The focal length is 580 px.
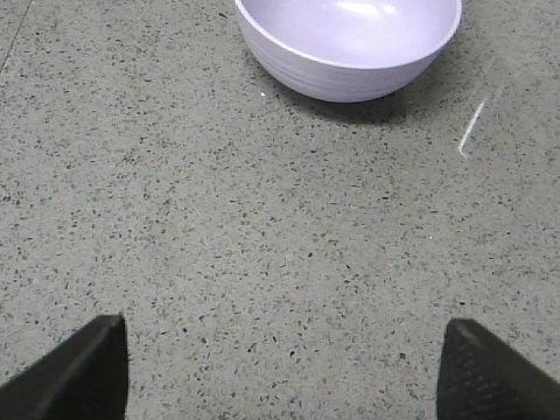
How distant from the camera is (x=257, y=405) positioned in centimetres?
25.9

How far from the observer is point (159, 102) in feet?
1.151

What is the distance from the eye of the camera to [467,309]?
11.63 inches

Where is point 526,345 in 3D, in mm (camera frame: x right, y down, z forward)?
(123, 68, 288)

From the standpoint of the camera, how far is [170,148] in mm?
333

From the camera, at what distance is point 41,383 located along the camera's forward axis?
0.088m

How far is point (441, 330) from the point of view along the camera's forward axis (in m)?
0.287

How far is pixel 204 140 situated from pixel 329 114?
79 mm

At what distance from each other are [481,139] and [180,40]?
0.667 ft

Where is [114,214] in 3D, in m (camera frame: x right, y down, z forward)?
(-0.087, 0.002, 0.306)

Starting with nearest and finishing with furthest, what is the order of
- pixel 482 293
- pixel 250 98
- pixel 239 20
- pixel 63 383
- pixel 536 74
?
pixel 63 383 → pixel 482 293 → pixel 239 20 → pixel 250 98 → pixel 536 74

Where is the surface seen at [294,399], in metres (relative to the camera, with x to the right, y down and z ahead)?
(0.007, 0.086, 0.262)

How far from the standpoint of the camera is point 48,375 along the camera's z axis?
0.090 m

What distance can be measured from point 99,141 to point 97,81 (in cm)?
4.8

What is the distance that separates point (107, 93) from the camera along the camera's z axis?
35.0cm

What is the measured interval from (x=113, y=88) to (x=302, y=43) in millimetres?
122

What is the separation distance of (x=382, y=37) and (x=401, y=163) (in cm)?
9.3

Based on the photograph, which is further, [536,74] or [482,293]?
[536,74]

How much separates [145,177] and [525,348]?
217 millimetres

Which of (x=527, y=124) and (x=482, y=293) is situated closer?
(x=482, y=293)

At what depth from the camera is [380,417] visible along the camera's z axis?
0.859ft

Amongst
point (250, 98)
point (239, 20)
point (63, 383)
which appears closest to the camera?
point (63, 383)
